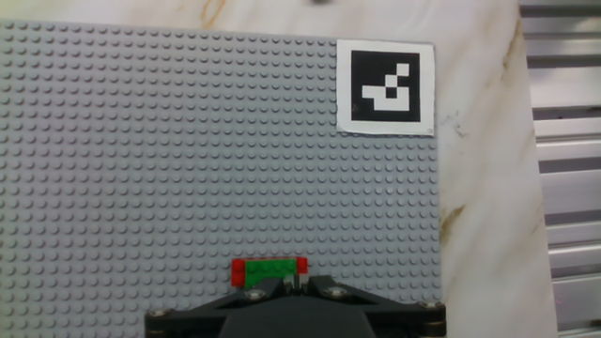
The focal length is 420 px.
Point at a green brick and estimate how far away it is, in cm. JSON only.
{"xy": [261, 268], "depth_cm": 26.4}
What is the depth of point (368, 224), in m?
0.290
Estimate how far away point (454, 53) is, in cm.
31.2
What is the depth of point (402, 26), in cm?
30.7
